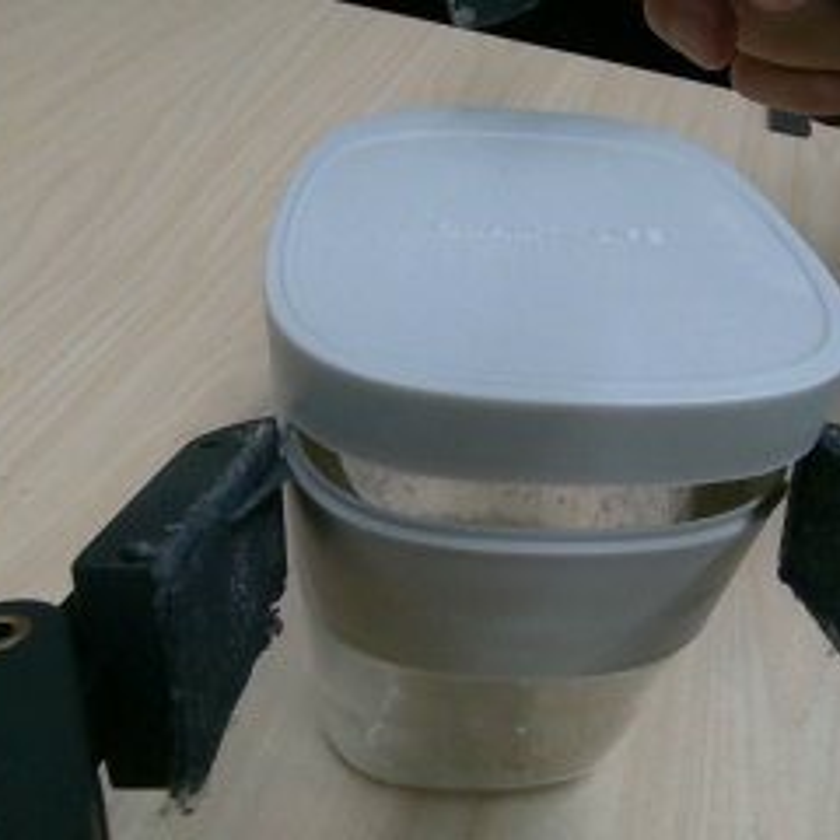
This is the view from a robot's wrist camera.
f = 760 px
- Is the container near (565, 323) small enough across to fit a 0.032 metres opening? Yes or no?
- No
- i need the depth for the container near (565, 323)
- Estimated at 7.9 centimetres.
